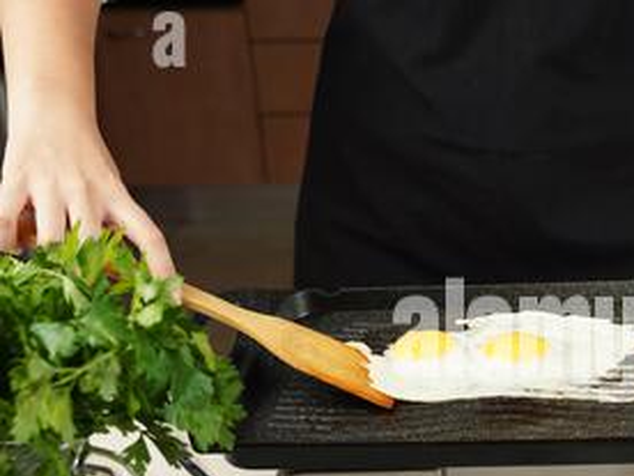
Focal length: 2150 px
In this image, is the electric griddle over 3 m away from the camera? no
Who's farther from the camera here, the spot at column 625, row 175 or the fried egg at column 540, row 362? the spot at column 625, row 175
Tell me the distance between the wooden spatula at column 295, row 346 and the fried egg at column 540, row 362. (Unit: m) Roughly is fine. 0.2 m
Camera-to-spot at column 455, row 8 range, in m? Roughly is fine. 2.0 m
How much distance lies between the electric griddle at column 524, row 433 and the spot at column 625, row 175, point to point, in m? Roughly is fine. 0.6 m
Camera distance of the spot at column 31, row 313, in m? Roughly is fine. 1.4 m
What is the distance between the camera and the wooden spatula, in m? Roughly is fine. 1.5 m
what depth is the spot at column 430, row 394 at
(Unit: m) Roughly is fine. 1.6 m
